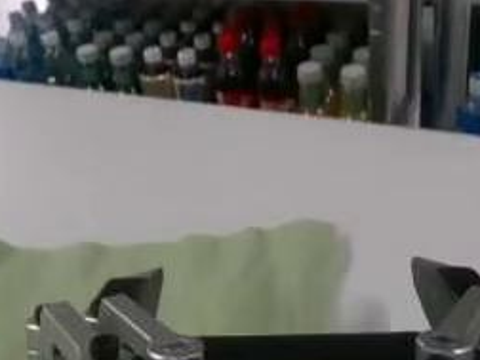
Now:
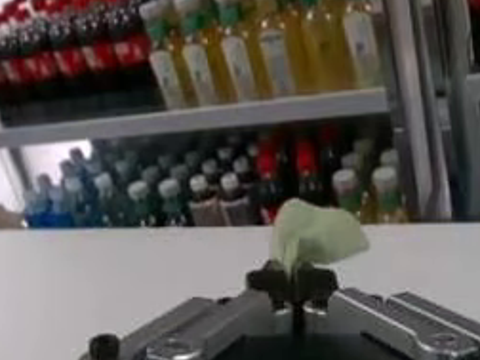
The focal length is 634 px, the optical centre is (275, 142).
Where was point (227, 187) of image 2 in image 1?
[183, 63]
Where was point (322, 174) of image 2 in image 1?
[287, 63]
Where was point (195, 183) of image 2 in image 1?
[149, 55]
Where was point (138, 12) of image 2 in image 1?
out of view
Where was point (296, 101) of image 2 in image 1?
out of view
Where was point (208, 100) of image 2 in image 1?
out of view
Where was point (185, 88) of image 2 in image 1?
out of view
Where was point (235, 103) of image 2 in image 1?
out of view
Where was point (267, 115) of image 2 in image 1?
out of view
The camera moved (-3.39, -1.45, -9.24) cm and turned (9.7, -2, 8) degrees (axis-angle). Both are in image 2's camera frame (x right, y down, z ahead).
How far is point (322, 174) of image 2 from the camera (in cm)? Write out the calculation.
Same point in image 1: (287, 63)
Lens distortion: small
Corrected for the turn = (287, 63) rotated by (-9.7, 2, -8) degrees = (305, 168)
Disparity in x = 305 - 322 = -17 px
Pixels from centre = 305 - 275 = 30 px
Depth = (focal length × move right - pixels from centre × move ahead) / disparity = (634 × (-3.39) - 30 × (-9.24)) / (-17) = (-2149.26 - (-277.2)) / (-17) = -1872.06 / (-17) = 110.1 cm
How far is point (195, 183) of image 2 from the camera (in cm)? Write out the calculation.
Same point in image 1: (149, 55)
Lens distortion: small
Corrected for the turn = (149, 55) rotated by (-9.7, 2, -8) degrees = (169, 179)
Disparity in x = 169 - 195 = -26 px
Pixels from centre = 169 - 275 = -106 px
Depth = (focal length × move right - pixels from centre × move ahead) / disparity = (634 × (-3.39) - (-106) × (-9.24)) / (-26) = (-2149.26 - 979.44) / (-26) = -3128.7 / (-26) = 120.3 cm
